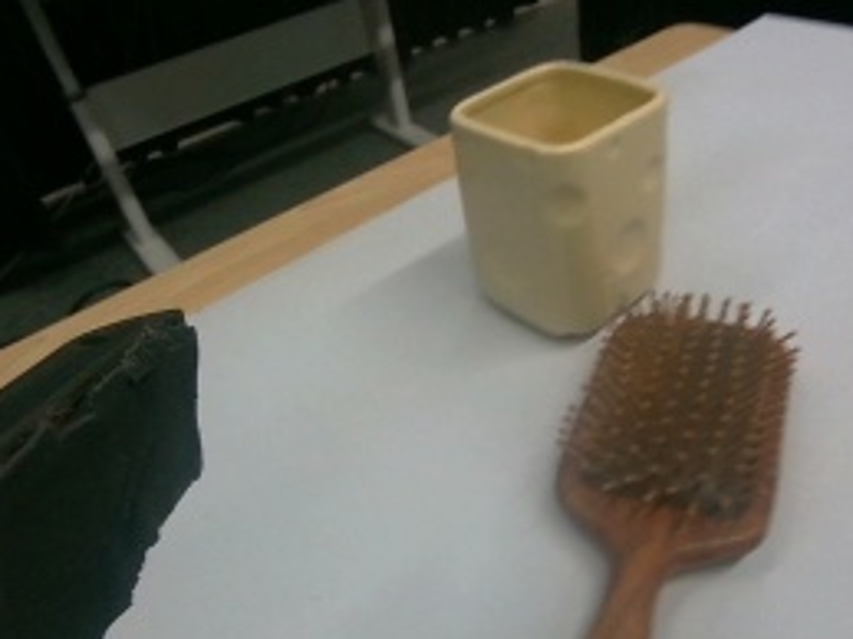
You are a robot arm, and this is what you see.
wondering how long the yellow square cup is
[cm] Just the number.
13.9
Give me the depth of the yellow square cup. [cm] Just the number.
30.5
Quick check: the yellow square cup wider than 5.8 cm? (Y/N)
Y
